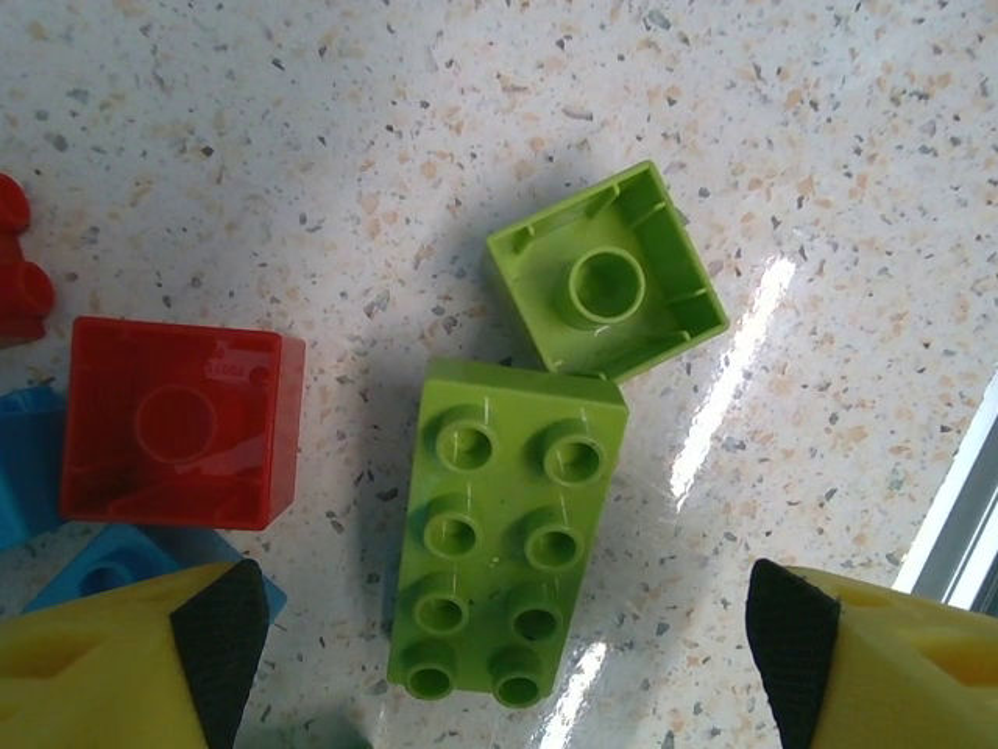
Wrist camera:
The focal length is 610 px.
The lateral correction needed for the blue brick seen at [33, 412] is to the left.
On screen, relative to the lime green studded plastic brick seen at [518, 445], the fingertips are lower.
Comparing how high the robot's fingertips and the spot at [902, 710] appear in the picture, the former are higher.
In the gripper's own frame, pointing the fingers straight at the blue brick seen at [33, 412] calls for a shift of 7.6 centimeters left and 2.3 centimeters up.
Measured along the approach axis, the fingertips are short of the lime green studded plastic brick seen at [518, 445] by 1.1 centimeters.
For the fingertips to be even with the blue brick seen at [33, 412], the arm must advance 1.4 centimeters.
